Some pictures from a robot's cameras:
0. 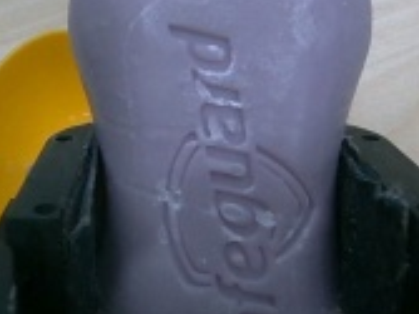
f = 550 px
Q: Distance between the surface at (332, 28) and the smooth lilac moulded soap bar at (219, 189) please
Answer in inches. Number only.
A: 1.2
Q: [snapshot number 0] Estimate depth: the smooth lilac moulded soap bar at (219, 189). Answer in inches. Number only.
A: 3.3
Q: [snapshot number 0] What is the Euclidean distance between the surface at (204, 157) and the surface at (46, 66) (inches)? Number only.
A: 3.1
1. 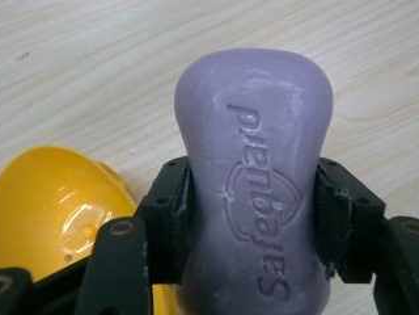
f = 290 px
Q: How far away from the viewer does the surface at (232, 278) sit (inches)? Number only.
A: 3.2
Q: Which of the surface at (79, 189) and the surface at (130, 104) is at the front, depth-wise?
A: surface at (79, 189)
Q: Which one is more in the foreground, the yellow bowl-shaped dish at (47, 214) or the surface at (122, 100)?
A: yellow bowl-shaped dish at (47, 214)
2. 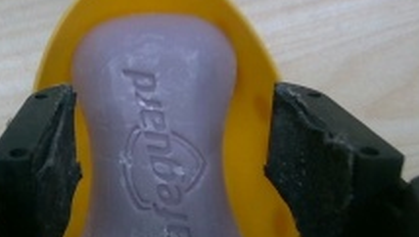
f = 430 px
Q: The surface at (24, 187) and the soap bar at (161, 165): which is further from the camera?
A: soap bar at (161, 165)
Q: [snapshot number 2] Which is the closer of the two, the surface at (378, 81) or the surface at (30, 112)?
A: surface at (30, 112)
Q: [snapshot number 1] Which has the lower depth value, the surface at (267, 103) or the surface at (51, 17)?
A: surface at (267, 103)
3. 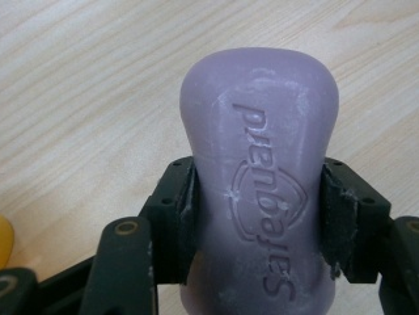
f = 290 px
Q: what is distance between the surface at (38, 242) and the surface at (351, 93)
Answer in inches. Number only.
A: 7.8
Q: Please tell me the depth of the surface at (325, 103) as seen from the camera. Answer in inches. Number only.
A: 3.1
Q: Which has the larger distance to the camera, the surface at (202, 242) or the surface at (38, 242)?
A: surface at (38, 242)
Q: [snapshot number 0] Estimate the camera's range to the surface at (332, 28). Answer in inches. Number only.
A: 3.2
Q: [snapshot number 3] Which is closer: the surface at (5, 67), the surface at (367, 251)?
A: surface at (367, 251)
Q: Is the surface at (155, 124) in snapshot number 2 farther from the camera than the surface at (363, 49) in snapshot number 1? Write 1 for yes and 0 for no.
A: 0
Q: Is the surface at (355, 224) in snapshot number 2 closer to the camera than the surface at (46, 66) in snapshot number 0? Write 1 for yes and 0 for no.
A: 1
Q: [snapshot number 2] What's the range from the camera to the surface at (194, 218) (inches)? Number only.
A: 4.4
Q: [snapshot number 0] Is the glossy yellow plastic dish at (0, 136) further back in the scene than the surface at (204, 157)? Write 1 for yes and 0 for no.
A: 1
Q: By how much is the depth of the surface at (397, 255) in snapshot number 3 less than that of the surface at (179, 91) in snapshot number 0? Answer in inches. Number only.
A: 0.9
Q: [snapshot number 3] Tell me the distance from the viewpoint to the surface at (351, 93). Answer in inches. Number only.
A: 6.6
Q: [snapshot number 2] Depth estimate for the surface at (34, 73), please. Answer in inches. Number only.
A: 6.5
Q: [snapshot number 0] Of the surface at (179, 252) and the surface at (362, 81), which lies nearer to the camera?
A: surface at (179, 252)
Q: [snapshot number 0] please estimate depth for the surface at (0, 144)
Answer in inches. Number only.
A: 5.6
